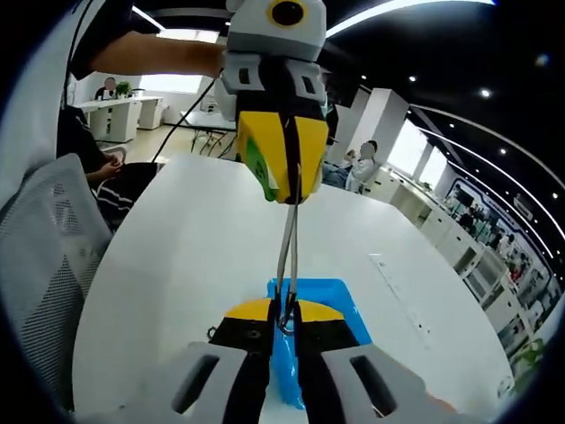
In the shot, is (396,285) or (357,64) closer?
(396,285)

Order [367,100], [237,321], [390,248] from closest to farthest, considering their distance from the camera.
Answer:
[237,321], [390,248], [367,100]

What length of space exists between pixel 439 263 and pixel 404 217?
1.299 ft

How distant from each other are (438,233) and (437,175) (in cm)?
387.6

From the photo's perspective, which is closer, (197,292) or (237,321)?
(237,321)

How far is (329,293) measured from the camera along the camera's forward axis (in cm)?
27.3

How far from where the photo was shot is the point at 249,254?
329mm

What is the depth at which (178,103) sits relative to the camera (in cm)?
329.2

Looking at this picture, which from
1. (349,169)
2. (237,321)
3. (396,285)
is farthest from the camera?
(349,169)

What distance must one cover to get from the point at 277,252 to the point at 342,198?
0.500 metres

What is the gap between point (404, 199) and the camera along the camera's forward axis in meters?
2.731

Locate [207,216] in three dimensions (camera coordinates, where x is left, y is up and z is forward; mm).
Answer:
(156, -9, 374)

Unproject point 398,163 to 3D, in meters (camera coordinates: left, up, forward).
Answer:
(-3.067, 1.307, 4.284)

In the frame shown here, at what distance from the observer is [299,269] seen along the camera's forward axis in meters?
0.338

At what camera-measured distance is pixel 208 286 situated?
0.243 meters

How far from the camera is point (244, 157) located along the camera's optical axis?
0.100 meters

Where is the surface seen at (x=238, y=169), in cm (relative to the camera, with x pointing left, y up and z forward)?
(15.3, 14.8, 64.5)

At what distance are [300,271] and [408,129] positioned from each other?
5373 mm

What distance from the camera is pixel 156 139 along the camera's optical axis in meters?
2.698

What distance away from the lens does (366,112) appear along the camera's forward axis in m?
3.636

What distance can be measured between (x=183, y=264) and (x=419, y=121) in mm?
5873

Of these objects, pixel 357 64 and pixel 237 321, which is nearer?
pixel 237 321

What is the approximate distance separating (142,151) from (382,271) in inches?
119.39
